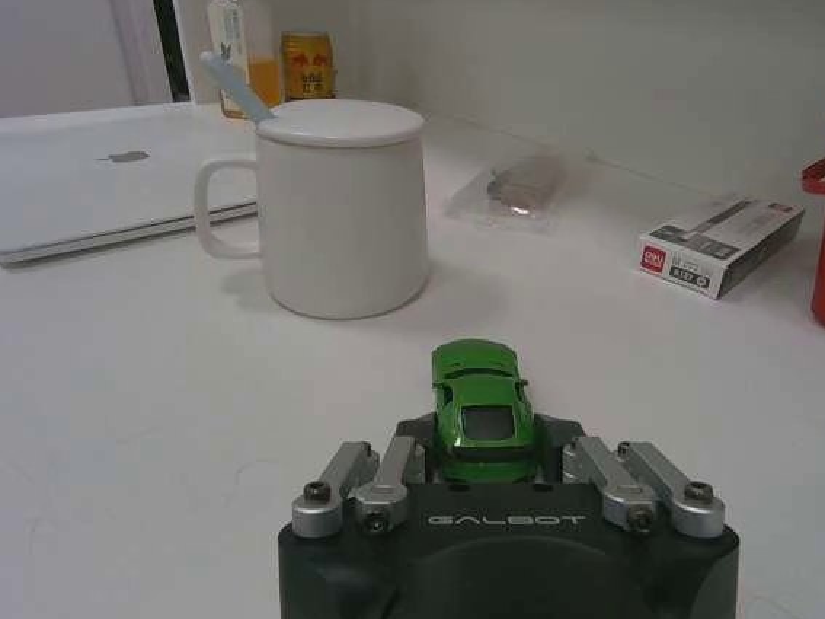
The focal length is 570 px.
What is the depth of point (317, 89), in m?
0.717
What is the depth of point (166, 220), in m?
0.380
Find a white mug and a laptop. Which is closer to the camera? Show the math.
White mug: at (342, 211), depth ≈ 27.2 cm
Laptop: at (102, 184), depth ≈ 43.5 cm
Compare the depths: 27.2 < 43.5
Answer: white mug
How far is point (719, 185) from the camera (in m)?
0.491
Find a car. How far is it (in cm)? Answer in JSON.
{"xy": [480, 408], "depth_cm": 20.1}
